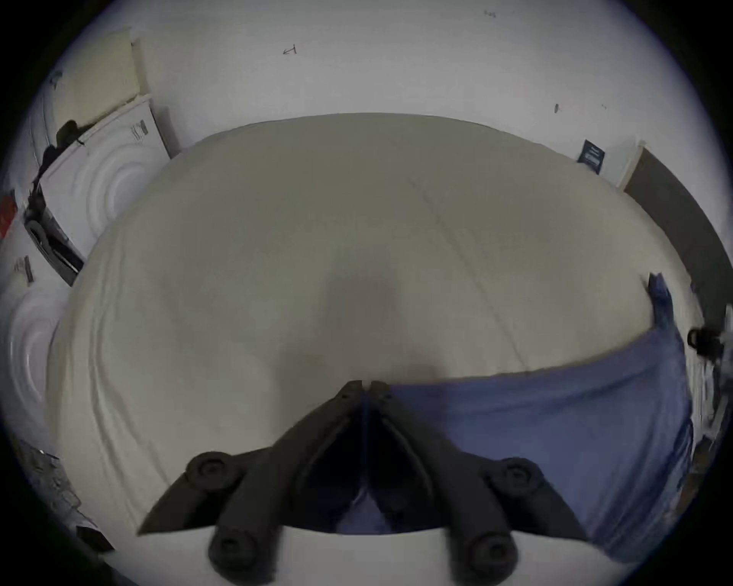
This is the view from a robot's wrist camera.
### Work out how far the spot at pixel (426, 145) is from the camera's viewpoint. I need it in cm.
~32.5 cm

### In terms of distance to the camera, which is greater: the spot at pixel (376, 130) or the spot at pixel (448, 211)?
The spot at pixel (376, 130)

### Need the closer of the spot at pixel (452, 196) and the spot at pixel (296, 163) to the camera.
The spot at pixel (452, 196)

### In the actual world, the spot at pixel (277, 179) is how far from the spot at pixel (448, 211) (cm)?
~22.6 cm

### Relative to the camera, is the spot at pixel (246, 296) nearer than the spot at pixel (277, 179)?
Yes

